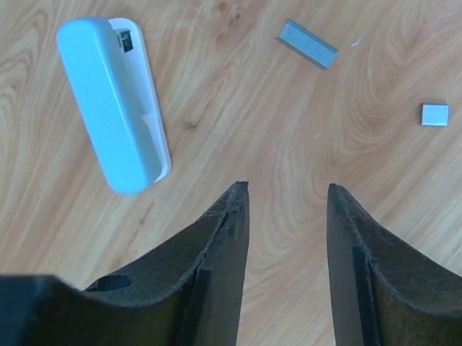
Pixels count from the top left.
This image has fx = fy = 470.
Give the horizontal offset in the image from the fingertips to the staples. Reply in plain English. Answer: 1.2 cm right, more or less.
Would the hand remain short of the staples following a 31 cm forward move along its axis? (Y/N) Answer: N.
